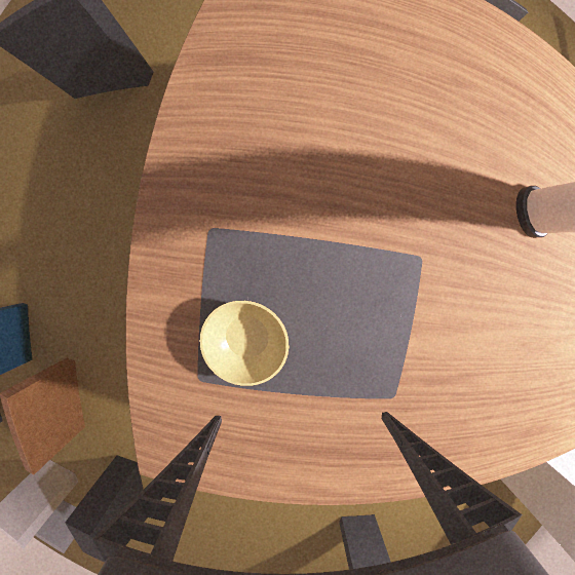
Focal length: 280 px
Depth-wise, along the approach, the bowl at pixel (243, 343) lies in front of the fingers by 18 cm.
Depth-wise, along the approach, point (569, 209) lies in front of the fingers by 7 cm.
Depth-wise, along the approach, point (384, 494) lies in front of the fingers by 20 cm.
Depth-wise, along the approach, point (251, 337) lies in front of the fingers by 18 cm.
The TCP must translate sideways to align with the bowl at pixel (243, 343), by 6 cm to the left.
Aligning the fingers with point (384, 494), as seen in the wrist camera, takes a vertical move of 31 cm down.
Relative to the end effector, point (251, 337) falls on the left.
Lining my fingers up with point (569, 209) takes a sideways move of 37 cm to the right.
